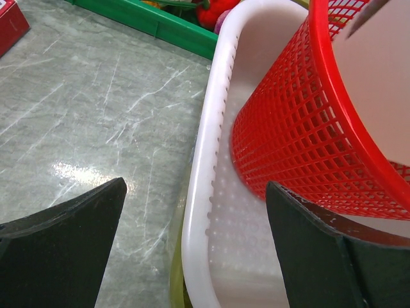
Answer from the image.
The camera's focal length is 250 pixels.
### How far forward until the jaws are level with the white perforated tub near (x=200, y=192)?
It's 1.4 centimetres.

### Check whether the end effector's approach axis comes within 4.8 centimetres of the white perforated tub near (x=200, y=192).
Yes

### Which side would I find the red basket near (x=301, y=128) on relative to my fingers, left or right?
The red basket near (x=301, y=128)? right.

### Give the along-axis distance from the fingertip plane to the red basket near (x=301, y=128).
6.0 centimetres from the fingertips.

